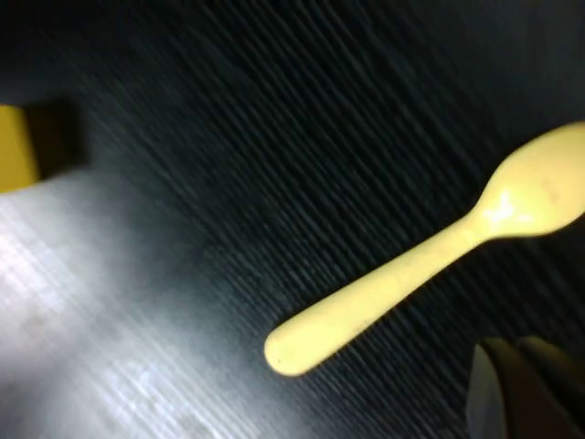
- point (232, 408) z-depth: 25.9 cm
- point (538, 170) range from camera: 21.7 cm
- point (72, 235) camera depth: 25.4 cm
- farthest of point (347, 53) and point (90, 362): point (90, 362)
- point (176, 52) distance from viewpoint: 23.6 cm
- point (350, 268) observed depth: 24.0 cm
